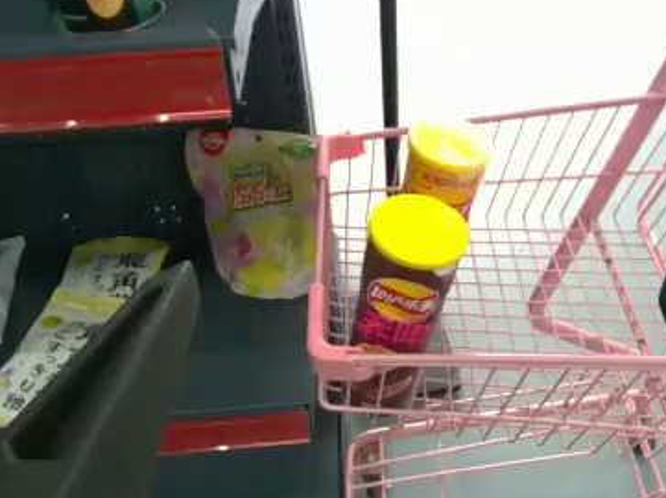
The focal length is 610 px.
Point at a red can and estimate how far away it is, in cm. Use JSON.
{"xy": [441, 157], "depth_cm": 47.3}
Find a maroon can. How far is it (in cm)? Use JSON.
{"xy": [410, 275], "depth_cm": 40.2}
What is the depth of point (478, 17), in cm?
256.9
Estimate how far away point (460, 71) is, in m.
2.310
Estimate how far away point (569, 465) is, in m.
1.173
